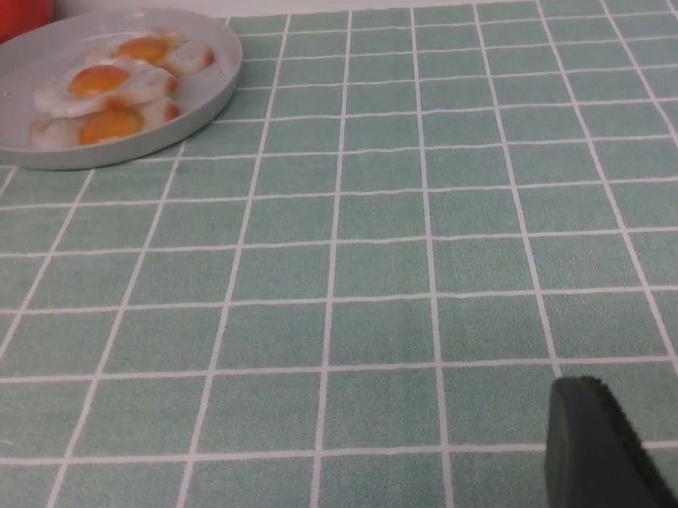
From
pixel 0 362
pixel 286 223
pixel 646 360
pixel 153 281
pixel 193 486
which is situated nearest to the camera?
pixel 193 486

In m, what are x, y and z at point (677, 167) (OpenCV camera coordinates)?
(0.185, -0.047, 0.368)

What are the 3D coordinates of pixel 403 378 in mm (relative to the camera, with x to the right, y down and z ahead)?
(27, 52, 283)

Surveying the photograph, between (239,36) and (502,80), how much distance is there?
8.23 inches

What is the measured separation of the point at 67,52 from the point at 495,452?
428mm

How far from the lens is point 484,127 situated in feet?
1.361

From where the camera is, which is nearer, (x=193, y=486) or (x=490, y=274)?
(x=193, y=486)

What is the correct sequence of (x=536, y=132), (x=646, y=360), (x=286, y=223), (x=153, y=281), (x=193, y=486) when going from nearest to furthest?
1. (x=193, y=486)
2. (x=646, y=360)
3. (x=153, y=281)
4. (x=286, y=223)
5. (x=536, y=132)

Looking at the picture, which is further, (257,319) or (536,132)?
(536,132)

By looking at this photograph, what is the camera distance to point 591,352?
28.3 centimetres

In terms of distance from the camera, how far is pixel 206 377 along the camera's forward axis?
29.3cm

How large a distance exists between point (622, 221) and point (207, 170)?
9.07 inches

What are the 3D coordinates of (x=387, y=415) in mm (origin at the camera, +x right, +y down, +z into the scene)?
(19, 64, 270)

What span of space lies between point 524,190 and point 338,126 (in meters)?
0.127

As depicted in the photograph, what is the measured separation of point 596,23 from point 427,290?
0.979ft

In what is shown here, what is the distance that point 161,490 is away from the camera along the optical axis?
0.257 m

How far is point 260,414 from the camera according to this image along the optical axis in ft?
0.908

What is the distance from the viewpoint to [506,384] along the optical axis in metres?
0.275

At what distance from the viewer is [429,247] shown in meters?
0.340

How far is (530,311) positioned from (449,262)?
4.8 centimetres

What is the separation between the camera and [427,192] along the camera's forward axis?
0.373 metres

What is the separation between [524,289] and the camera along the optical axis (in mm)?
313

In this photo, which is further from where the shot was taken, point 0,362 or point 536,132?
point 536,132
